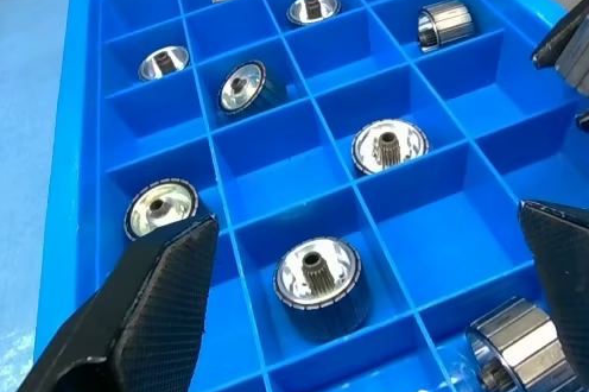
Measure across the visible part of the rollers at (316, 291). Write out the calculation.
Physical size ≈ 3.1 cm
Edges: (285, 307), (363, 269)
Size in pixels = √((363 − 285)² + (307 − 269)²) = 87 px
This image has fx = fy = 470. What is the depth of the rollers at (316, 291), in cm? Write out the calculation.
Depth = focal length × physical size ÷ size in pixels = 470 × 3.1 ÷ 87 = 16.7 cm
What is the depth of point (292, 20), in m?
0.279
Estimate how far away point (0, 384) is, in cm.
19.7
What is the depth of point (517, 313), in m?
0.154
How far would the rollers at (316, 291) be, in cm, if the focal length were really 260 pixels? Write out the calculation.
Depth = focal length × physical size ÷ size in pixels = 260 × 3.1 ÷ 87 = 9.3 cm
